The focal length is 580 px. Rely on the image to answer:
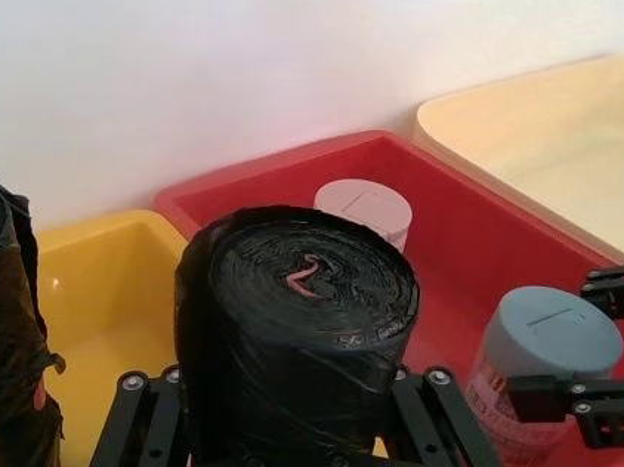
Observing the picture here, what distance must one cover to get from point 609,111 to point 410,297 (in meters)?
0.612

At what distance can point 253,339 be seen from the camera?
0.114 m

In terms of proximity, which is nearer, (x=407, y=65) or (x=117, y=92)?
(x=117, y=92)

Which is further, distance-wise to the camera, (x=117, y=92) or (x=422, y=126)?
(x=422, y=126)

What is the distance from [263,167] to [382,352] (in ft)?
0.815

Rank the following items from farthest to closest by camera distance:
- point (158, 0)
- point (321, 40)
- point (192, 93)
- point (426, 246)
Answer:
point (426, 246)
point (321, 40)
point (192, 93)
point (158, 0)

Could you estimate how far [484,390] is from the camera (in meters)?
0.236

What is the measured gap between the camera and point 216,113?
1.071 feet

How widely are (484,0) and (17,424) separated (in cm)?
43.1

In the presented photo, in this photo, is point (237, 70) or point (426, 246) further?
point (426, 246)

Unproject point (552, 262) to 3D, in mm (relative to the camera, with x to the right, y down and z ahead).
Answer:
(136, 17, 341)

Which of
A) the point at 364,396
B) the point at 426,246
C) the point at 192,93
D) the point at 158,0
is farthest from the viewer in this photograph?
the point at 426,246

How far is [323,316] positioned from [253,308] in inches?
0.57

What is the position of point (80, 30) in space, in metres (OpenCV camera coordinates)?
(-0.100, -0.088, 0.250)

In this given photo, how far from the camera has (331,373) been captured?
118mm

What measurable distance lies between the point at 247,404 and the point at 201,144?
22.8 cm

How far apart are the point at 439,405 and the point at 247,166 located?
0.774 feet

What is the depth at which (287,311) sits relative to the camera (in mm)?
119

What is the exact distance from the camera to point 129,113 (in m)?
0.286

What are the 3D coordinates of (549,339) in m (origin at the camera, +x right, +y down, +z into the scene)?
(0.085, 0.038, 0.214)

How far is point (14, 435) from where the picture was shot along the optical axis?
0.149 m

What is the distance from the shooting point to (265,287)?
0.123 metres

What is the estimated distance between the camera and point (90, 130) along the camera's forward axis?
27.5cm
